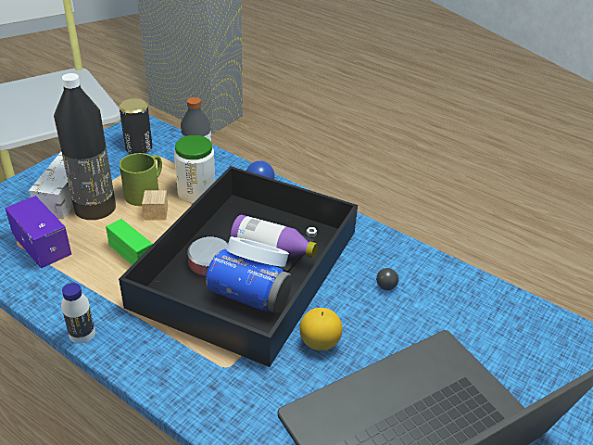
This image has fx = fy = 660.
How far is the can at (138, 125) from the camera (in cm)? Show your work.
Actual size ≈ 6.2 cm
Endpoints: (122, 128), (149, 124)
Size in pixels = √((149 - 122)² + (128 - 124)²) = 27 px
Depth = focal length · actual size / size in pixels = 660 · 6.2 / 27 = 151.6 cm
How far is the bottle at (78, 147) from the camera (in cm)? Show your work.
Actual size ≈ 8.5 cm
Endpoints: (61, 151), (105, 142)
Size in pixels = √((105 - 61)² + (151 - 142)²) = 45 px
Depth = focal length · actual size / size in pixels = 660 · 8.5 / 45 = 124.7 cm
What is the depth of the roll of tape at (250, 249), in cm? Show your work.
Actual size ≈ 10.8 cm
Endpoints: (229, 243), (286, 260)
Size in pixels = √((286 - 229)² + (260 - 243)²) = 59 px
Depth = focal length · actual size / size in pixels = 660 · 10.8 / 59 = 120.8 cm
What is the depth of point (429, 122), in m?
3.247
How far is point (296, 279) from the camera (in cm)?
129.3
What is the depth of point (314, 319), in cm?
112.9
